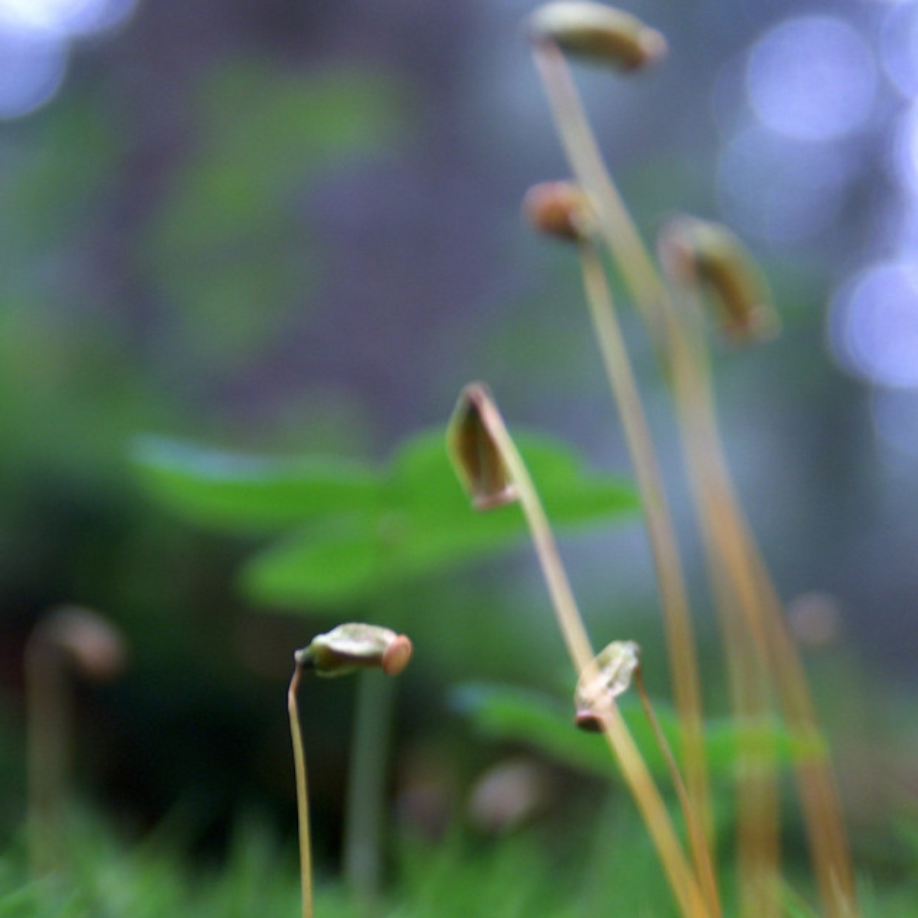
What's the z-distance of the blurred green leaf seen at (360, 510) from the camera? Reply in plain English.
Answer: Looks like 8.9 cm.
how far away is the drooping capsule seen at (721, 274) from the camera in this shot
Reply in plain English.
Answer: 6.6 cm.
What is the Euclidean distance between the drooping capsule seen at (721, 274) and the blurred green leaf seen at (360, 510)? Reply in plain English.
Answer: My estimate is 3.0 cm.
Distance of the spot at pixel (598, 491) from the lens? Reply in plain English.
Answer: About 8.5 cm.
